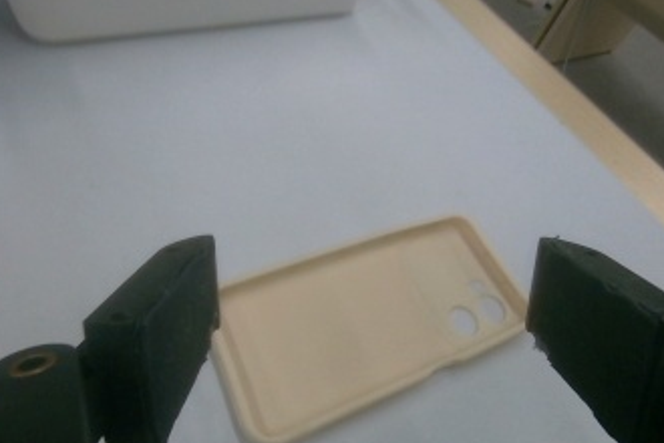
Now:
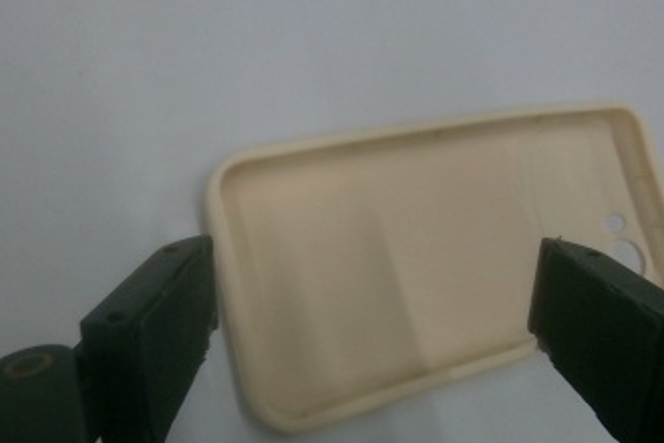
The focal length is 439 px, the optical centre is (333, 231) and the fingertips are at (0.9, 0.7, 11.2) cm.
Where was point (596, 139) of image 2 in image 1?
[449, 238]
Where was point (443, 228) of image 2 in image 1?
[362, 305]
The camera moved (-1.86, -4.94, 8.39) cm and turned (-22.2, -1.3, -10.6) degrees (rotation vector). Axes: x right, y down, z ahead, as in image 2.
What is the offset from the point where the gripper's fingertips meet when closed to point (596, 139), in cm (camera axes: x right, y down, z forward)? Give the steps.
In image 1: (449, 238)
Lens distortion: small
With the camera's turn undone = (449, 238) rotated by (22.2, 1.3, 10.6) degrees = (480, 85)
Shift in x = 480 - 596 = -116 px
Pixels from centre = 480 - 333 = 147 px
Depth = (focal length * move right - pixels from centre * move ahead) / shift = (439 * (-1.86) - 147 * 8.39) / (-116) = (-816.54 - 1233.33) / (-116) = -2049.87 / (-116) = 17.7 cm
Right of the camera = (x - centre x) * depth / focal length = (596 - 333) * 17.7 / 439 = 10.6 cm
Down from the camera = (y - centre y) * depth / focal length = (139 - 231) * 17.7 / 439 = -3.7 cm
Offset = (right, down, depth) - fingertips = (10.6, -3.7, 17.7) - (0.9, 0.7, 11.2) = (9.7, -4.4, 6.5) cm
If I closed now, would that point be between the fingertips? no
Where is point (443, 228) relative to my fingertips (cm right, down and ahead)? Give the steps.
In image 1: (362, 305)
Lens distortion: small
With the camera's turn undone = (362, 305) rotated by (22.2, 1.3, 10.6) degrees = (374, 139)
Shift in y = 139 - 228 = -89 px
Pixels from centre = 139 - 231 = -92 px
Depth = (focal length * move down - pixels from centre * move ahead) / shift = (439 * (-4.94) - (-92) * 8.39) / (-89) = (-2168.66 - (-771.88)) / (-89) = -1396.78 / (-89) = 15.7 cm
Right of the camera = (x - centre x) * depth / focal length = (443 - 333) * 15.7 / 439 = 3.9 cm
Down from the camera = (y - centre y) * depth / focal length = (228 - 231) * 15.7 / 439 = -0.1 cm
Offset = (right, down, depth) - fingertips = (3.9, -0.1, 15.7) - (0.9, 0.7, 11.2) = (3.0, -0.8, 4.5) cm
If I closed now, would that point be between the fingertips? no
